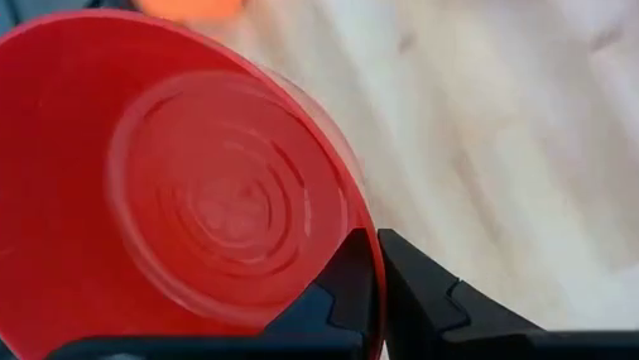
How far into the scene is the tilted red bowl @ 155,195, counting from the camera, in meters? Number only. 0.154
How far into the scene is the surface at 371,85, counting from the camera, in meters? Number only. 0.298
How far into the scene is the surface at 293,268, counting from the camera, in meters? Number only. 0.146
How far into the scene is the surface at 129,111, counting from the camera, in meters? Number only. 0.142
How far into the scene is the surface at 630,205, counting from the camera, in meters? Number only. 0.219
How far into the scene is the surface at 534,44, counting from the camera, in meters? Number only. 0.238
